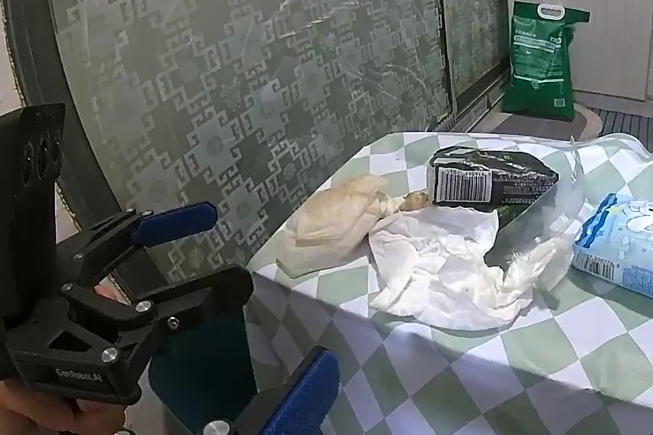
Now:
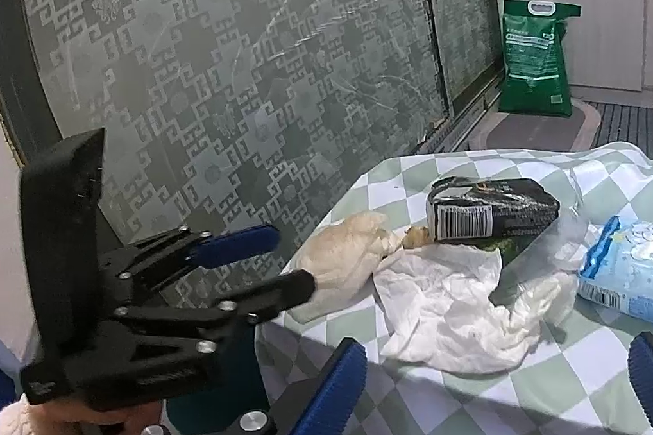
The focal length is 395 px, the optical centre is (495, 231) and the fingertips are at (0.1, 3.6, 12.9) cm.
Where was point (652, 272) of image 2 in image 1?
[647, 243]
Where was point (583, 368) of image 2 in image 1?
[575, 334]
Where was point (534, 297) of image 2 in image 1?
[529, 260]
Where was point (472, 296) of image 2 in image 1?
[467, 252]
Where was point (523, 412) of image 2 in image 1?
[511, 371]
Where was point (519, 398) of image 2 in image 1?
[508, 357]
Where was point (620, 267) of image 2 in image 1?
[616, 237]
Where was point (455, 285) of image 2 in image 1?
[450, 242]
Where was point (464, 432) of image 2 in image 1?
[449, 394]
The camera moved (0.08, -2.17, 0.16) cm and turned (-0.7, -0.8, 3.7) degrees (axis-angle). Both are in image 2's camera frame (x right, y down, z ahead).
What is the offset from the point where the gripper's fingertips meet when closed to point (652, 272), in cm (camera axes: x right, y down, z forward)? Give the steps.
Match in image 1: (647, 243)
Lens distortion: small
Without the rotation = (647, 243) rotated by (0.7, 0.8, -3.7) degrees = (654, 228)
Shift in y = 228 − 272 = -44 px
Pixels from centre = 228 − 231 = -3 px
Depth = (focal length × move down − pixels from centre × move ahead) / shift = (395 × (-2.17) − (-3) × 0.16) / (-44) = (-857.15 − (-0.48)) / (-44) = -856.67 / (-44) = 19.5 cm
Right of the camera ≈ 8.2 cm
Down from the camera ≈ 2.1 cm
Offset = (right, down, depth) − fingertips = (8.2, 2.1, 19.5) − (0.1, 3.6, 12.9) = (8.1, -1.5, 6.6) cm
Between the fingers? no
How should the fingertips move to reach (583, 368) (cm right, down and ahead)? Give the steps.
Match in image 1: (575, 334)
Lens distortion: too large to triangulate
Depth ≈ 17.1 cm
Right of the camera ≈ 4.0 cm
Down from the camera ≈ 6.3 cm
Offset = (right, down, depth) − fingertips = (4.0, 6.3, 17.1) − (0.1, 3.6, 12.9) = (3.9, 2.7, 4.2) cm
Between the fingers? no
